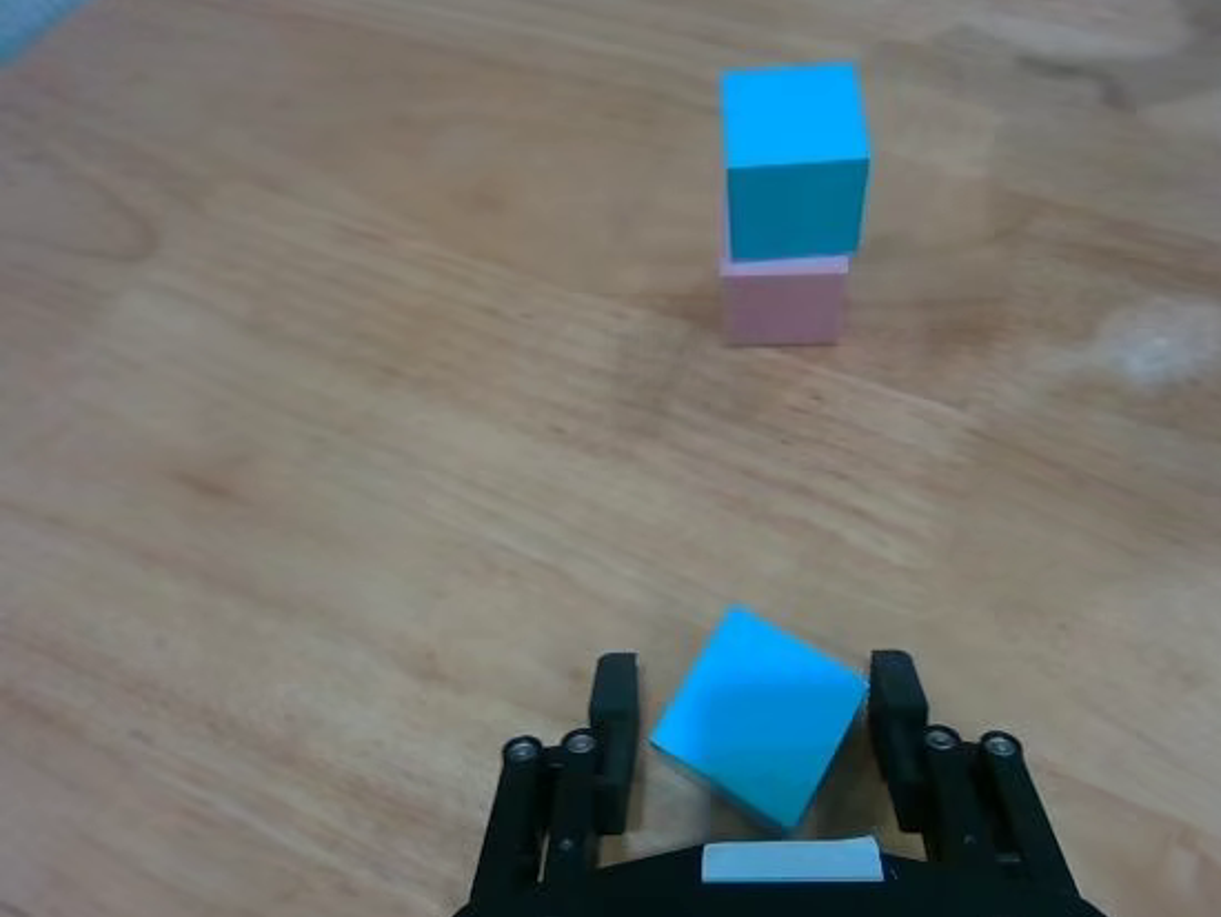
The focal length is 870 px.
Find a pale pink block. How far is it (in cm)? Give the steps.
Pixel: (782, 303)
Endpoints: (722, 299), (841, 301)
Apparent size = √((841 - 722)² + (301 - 299)²) = 119 px
True size ≈ 2.9 cm
Distance = focal length × true size / apparent size = 870 × 2.9 / 119 = 21.2 cm
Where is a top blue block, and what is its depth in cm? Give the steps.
Pixel: (791, 114)
Endpoints: (725, 120), (862, 109)
Apparent size = √((862 - 725)² + (120 - 109)²) = 137 px
True size ≈ 2.9 cm
Distance = focal length × true size / apparent size = 870 × 2.9 / 137 = 18.4 cm
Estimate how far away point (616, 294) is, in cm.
24.1
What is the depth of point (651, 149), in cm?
26.6
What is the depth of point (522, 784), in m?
0.138
